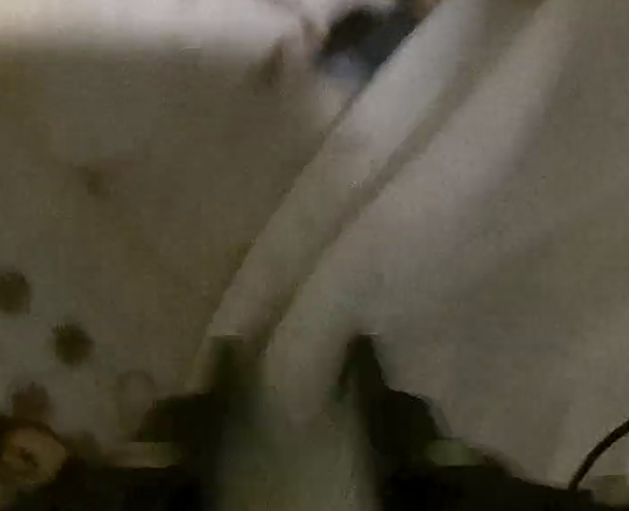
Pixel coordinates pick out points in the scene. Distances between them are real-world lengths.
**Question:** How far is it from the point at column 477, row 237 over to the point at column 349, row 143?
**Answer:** Best guess: 48 mm.

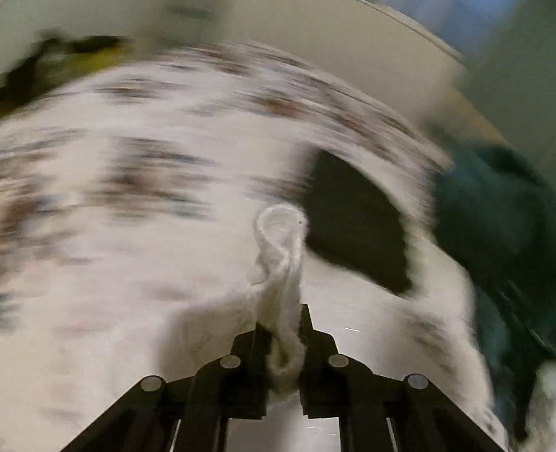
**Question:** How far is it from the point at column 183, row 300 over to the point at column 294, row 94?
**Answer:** Best guess: 804 mm.

